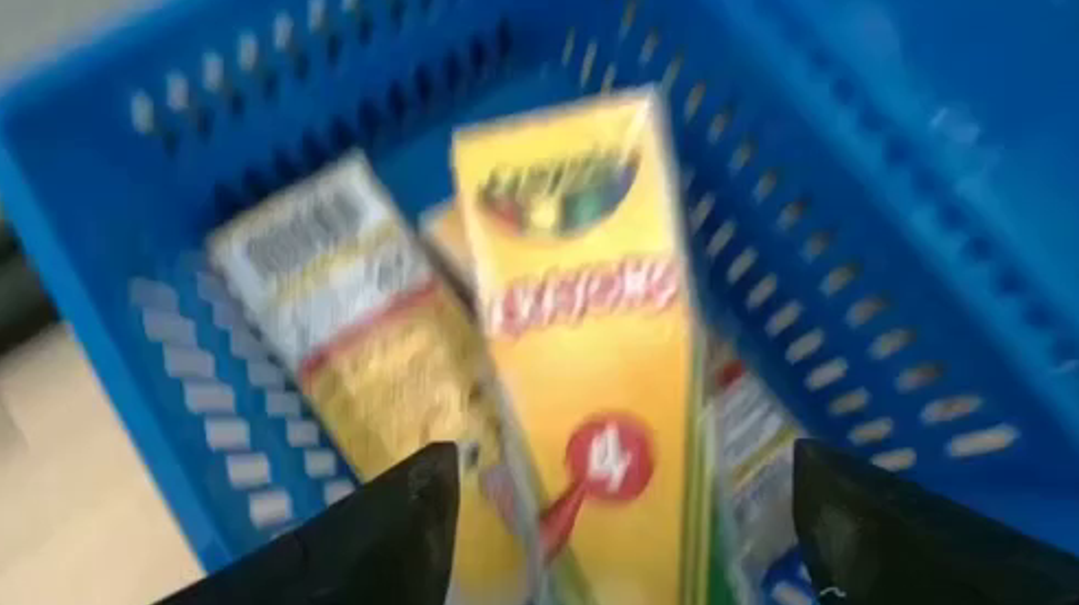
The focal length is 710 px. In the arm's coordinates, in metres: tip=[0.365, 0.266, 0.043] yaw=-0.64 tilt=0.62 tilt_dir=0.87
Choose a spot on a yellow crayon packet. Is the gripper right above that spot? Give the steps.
Yellow crayon packet: pixel (593, 378)
Spot straight below the gripper: (594, 482)
Gap right in the image ≈ -0.003 m
Gap up in the image ≈ 0.015 m
Image right, in the arm's axes = (cos(yaw), sin(yaw)) = (cos(-0.64), sin(-0.64)) = (0.802, -0.597)
Image up, in the arm's axes = (-sin(yaw), cos(yaw)) = (0.597, 0.802)
Move = gap right × image right + gap up × image up = -0.003 × (0.802, -0.597) + 0.015 × (0.597, 0.802) = (0.007, 0.014) m
New position = tip + move = (0.365, 0.266) + (0.007, 0.014) = (0.372, 0.280) m
Distance to move = √(0.007² + 0.014²) = 0.016 m
Lined up (within 0.02 m)? 0.016 < 0.02, so yes
